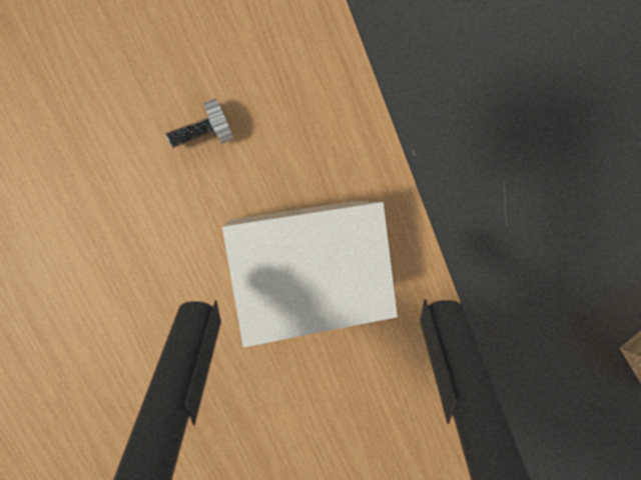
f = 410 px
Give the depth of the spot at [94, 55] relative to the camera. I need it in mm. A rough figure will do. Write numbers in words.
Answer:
One hundred eighty-one millimetres.
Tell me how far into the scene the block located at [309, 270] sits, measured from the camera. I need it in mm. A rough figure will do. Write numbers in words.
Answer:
One hundred fifty-seven millimetres.
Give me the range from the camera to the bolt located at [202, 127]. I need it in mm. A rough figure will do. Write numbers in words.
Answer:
One hundred eighty millimetres.
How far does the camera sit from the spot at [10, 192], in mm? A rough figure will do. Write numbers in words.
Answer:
One hundred eighty-one millimetres.
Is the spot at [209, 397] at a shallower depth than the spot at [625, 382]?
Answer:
Yep.
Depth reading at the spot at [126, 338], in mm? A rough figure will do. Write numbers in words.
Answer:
One hundred ninety-five millimetres.
